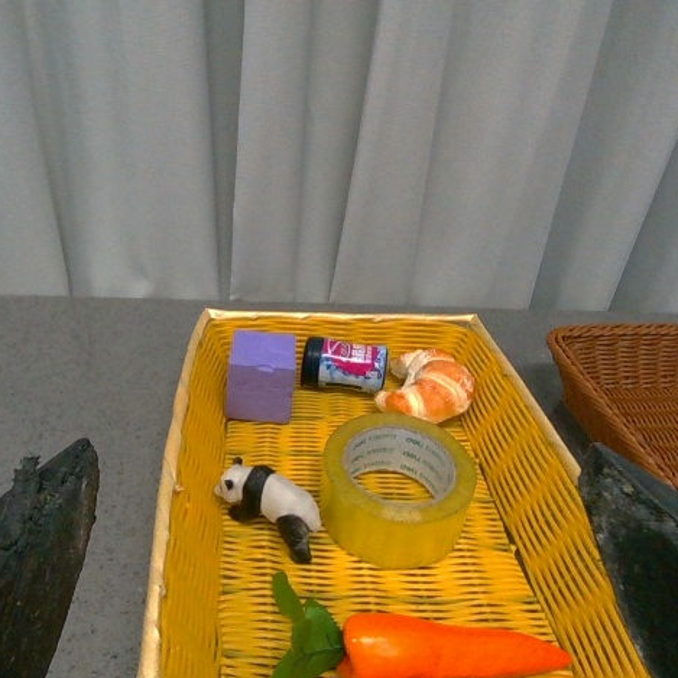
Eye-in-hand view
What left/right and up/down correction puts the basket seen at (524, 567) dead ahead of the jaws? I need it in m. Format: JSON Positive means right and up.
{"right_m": 0.164, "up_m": -0.269}

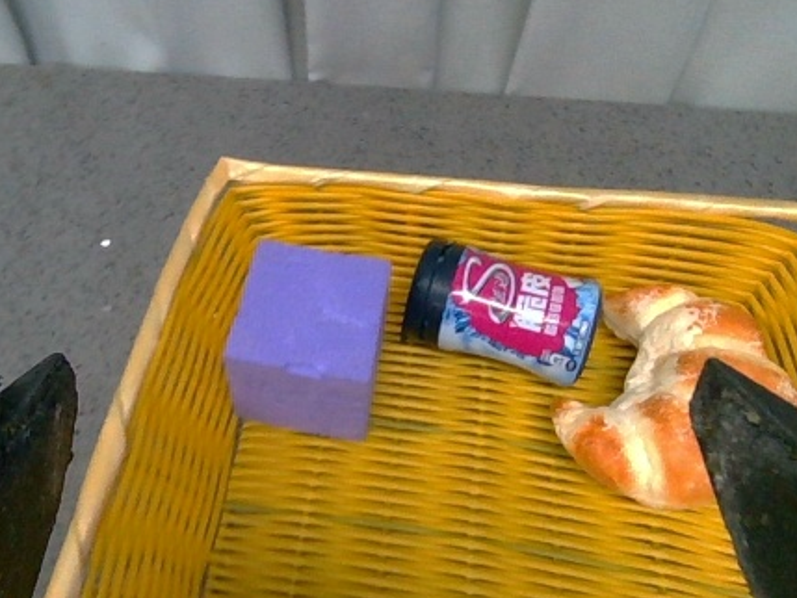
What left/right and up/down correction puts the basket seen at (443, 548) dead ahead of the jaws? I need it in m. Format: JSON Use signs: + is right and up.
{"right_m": 0.045, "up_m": -0.187}

